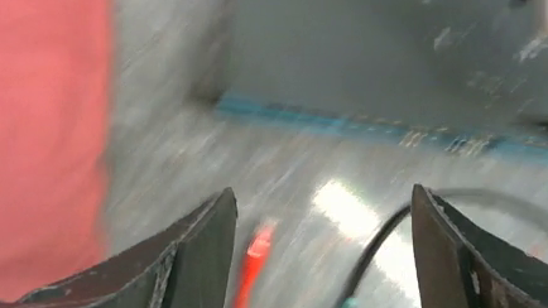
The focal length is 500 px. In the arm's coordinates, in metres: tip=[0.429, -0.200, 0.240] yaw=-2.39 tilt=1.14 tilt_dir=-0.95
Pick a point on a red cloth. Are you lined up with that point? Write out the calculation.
Red cloth: at (13, 13)
Where the gripper would land if it went straight down: (239, 237)
Offset right in the picture ≈ -0.164 m
Offset up in the picture ≈ 0.149 m
Picture right, in the arm's axes = (cos(yaw), sin(yaw)) = (cos(-2.39), sin(-2.39)) = (-0.731, -0.683)
Picture up, in the arm's axes = (-sin(yaw), cos(yaw)) = (0.683, -0.731)
Move = offset right × picture right + offset up × picture up = -0.164 × (-0.731, -0.683) + 0.149 × (0.683, -0.731) = (0.222, 0.003) m
Target = tip + move = (0.429, -0.200) + (0.222, 0.003) = (0.651, -0.197) m
Distance to move = √(0.222² + 0.003²) = 0.222 m
Lined up (within 0.02 m)? 0.222 ≥ 0.02, so no
